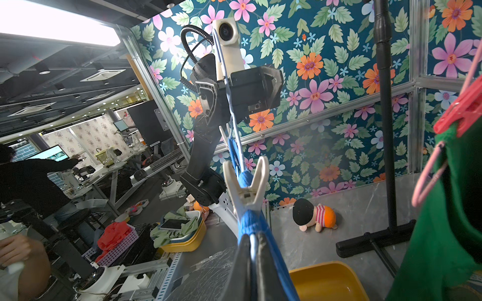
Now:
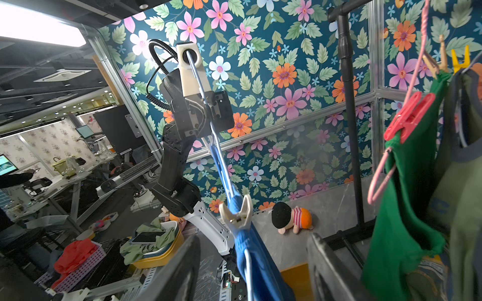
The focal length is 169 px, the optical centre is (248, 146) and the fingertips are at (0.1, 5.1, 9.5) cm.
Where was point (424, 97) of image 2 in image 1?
out of view
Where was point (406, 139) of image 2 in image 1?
[464, 132]
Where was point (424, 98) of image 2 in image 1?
out of view
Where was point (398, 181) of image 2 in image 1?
[448, 182]
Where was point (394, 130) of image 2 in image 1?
[448, 121]
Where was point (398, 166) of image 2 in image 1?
[450, 164]
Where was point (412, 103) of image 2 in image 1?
[476, 88]
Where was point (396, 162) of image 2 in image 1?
[448, 159]
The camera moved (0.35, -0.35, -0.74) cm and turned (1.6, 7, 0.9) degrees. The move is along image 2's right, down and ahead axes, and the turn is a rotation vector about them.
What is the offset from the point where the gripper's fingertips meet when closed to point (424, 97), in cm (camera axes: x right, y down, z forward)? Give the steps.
Match in image 1: out of view, so can't triangulate
Estimated depth ~ 16.7 cm
Right of the camera ~ 17.4 cm
Down from the camera ~ -4.5 cm
Offset = (right, down, depth) - fingertips = (17.4, -4.5, 16.7) - (0.1, 5.1, 9.5) = (17.3, -9.6, 7.2) cm
If I closed now, would that point be between the fingertips? no
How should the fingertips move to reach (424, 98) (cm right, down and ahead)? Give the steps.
Match in image 1: out of view, so can't triangulate
Estimated depth ~ 16.7 cm
Right of the camera ~ 17.4 cm
Down from the camera ~ -4.5 cm
Offset = (right, down, depth) - fingertips = (17.4, -4.5, 16.7) - (0.1, 5.1, 9.5) = (17.3, -9.6, 7.2) cm
If I closed now, would that point be between the fingertips? no
